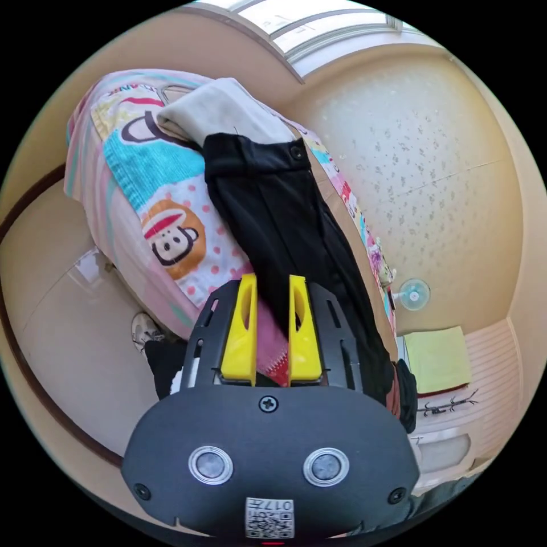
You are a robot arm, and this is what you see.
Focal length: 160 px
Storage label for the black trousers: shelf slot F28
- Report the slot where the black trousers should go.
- slot F28
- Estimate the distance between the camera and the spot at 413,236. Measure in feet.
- 4.9 feet.
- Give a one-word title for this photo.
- Laundry
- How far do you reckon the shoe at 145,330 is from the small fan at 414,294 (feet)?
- 8.3 feet.
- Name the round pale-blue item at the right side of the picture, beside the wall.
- a small fan
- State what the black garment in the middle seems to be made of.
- fabric
